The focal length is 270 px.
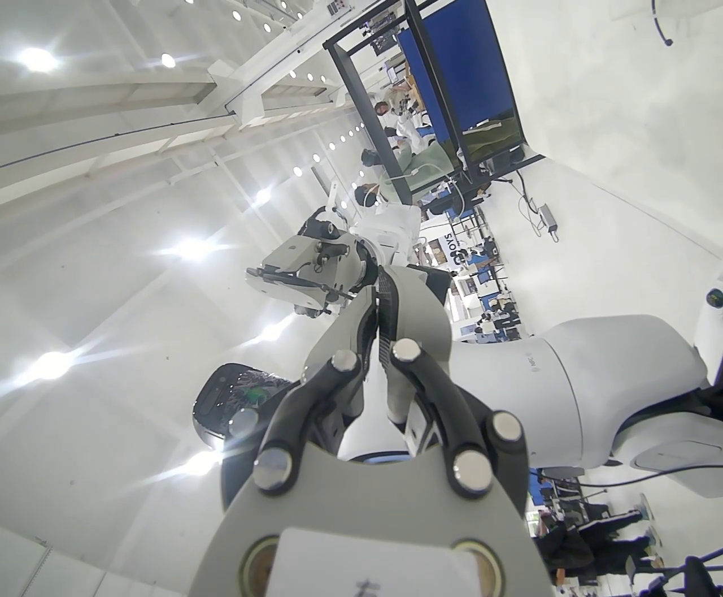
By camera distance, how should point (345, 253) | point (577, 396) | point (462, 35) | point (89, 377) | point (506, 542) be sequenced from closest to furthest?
point (506, 542), point (345, 253), point (577, 396), point (462, 35), point (89, 377)

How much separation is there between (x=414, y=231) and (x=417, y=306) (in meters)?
0.303

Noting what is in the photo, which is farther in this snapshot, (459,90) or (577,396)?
(459,90)

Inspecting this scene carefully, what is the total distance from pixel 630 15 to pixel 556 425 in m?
0.492

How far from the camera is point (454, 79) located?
149.0cm

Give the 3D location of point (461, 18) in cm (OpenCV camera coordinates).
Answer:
(48.7, -140.7, 131.6)

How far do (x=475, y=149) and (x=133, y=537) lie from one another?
17.941ft

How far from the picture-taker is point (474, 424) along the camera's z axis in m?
0.069

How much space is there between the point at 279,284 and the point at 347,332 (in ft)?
0.354

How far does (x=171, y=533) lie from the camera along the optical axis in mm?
3127

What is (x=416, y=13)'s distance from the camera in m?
1.005

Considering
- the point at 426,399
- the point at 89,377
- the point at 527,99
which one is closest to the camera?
the point at 426,399

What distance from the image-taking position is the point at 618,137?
0.300 meters

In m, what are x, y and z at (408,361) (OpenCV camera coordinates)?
(0.013, 0.023, 0.084)

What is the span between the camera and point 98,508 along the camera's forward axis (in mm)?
2669

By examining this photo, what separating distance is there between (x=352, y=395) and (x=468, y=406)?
36 millimetres

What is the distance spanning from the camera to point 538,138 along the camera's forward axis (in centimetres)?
55.1

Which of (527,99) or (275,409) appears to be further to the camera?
(527,99)

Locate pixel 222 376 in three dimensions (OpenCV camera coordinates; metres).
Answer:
(-0.336, 0.204, 0.607)

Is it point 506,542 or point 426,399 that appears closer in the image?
point 506,542

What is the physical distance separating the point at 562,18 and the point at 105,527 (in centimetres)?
513.1

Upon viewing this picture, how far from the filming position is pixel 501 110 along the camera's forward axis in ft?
5.009

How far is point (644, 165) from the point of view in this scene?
10.89 inches
